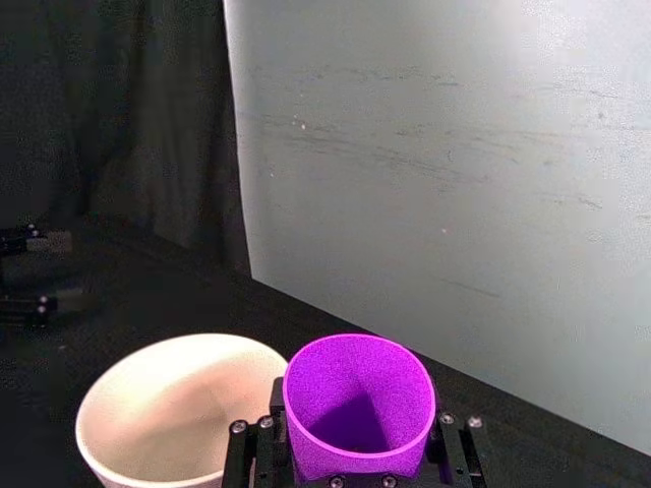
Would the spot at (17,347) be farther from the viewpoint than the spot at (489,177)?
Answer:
nope
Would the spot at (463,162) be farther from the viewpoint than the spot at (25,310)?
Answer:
yep
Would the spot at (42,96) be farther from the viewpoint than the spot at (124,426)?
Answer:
yep
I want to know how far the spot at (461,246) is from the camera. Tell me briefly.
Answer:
I'd estimate 27.0 in.
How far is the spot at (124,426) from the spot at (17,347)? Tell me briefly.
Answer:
The distance is about 9.4 in.
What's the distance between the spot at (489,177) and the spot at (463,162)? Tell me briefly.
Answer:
It's about 1.9 in.
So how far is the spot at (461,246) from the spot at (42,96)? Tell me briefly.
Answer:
The distance is about 31.1 in.
